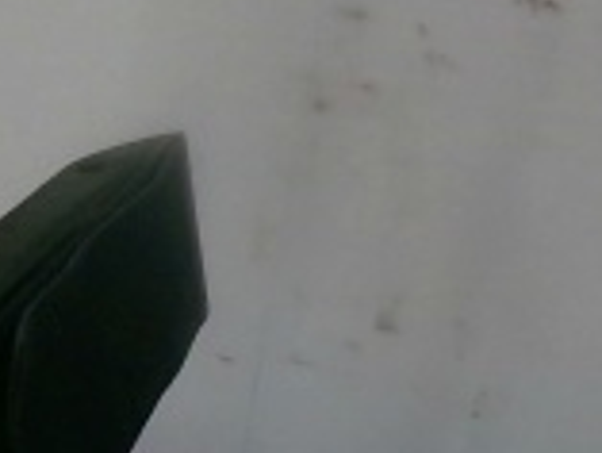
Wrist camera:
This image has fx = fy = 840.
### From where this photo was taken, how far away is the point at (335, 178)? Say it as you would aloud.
Twenty-eight centimetres.

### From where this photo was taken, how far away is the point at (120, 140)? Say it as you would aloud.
Thirty centimetres.

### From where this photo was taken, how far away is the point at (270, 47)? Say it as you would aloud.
Twenty-eight centimetres.

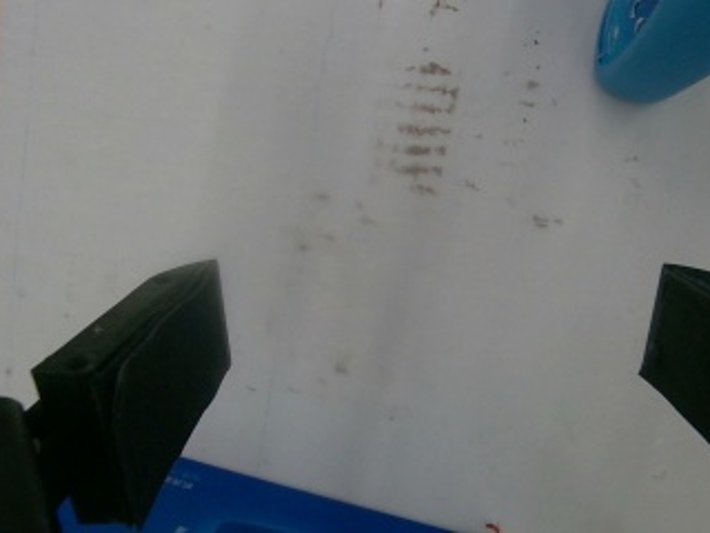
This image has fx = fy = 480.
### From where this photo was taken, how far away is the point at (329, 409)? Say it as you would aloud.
Thirty centimetres.

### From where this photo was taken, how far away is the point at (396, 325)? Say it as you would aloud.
Twenty-eight centimetres.

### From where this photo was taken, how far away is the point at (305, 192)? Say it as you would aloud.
Twenty-eight centimetres.

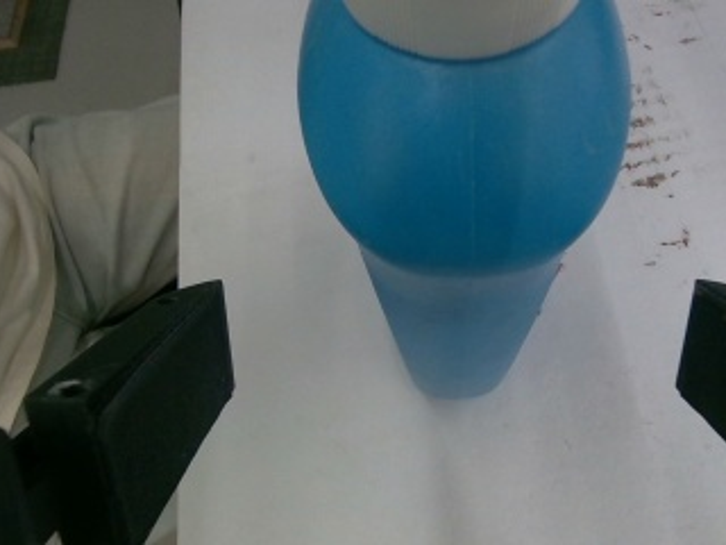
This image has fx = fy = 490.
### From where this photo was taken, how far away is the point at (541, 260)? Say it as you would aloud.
Seven centimetres.

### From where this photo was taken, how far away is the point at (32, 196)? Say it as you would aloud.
Forty-two centimetres.

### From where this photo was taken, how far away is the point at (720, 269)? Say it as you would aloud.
Twenty-one centimetres.

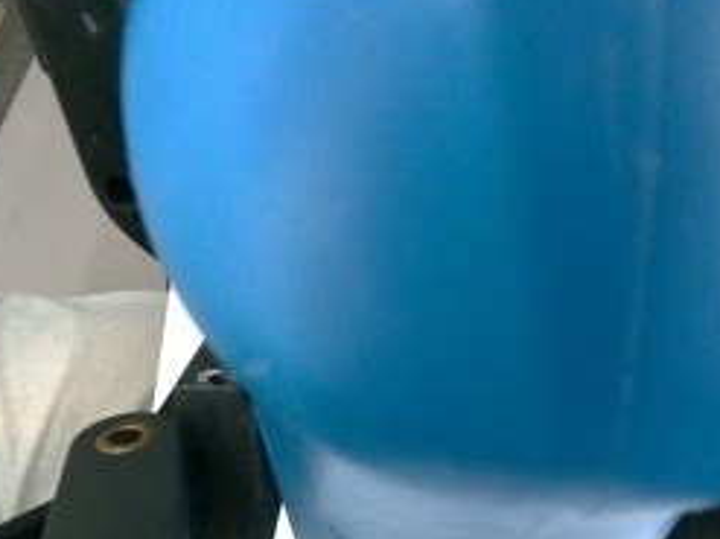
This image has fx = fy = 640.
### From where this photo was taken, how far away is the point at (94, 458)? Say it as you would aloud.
Seven centimetres.

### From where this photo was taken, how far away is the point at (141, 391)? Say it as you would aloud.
Forty-four centimetres.

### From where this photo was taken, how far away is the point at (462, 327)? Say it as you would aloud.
Five centimetres.

